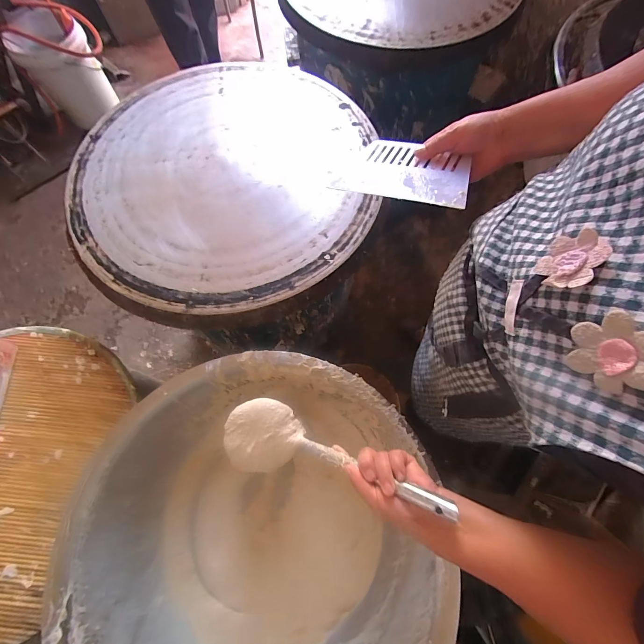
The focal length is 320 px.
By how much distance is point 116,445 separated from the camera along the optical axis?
0.504 metres

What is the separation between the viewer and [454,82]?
0.857 metres

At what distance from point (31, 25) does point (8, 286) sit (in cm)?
124.8

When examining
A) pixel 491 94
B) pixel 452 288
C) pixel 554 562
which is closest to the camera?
pixel 554 562

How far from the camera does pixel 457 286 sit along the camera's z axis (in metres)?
0.387

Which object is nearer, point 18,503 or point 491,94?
point 18,503

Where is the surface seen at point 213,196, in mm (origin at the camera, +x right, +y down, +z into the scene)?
(-206, -237, 603)

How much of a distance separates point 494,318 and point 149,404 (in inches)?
20.49

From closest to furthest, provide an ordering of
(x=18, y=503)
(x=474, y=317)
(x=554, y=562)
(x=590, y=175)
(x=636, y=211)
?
(x=636, y=211), (x=590, y=175), (x=554, y=562), (x=474, y=317), (x=18, y=503)

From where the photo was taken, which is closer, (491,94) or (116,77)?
(491,94)

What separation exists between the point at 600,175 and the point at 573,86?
0.220 meters

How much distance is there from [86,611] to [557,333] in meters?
0.670

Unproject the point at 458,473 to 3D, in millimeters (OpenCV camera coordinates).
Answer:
(429, 476, 999)

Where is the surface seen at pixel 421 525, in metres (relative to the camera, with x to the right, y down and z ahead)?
(0.107, 0.218, 0.342)

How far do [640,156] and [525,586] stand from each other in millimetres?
330

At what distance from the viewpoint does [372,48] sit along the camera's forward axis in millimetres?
758

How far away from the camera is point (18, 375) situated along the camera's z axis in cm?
70.2

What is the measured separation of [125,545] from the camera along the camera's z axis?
0.534m

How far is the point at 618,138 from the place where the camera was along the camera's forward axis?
7.83 inches

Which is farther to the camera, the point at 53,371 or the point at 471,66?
the point at 471,66

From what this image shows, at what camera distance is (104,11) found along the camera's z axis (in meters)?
1.850

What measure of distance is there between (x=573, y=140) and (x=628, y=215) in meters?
0.255

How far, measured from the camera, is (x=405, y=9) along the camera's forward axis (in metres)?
0.769
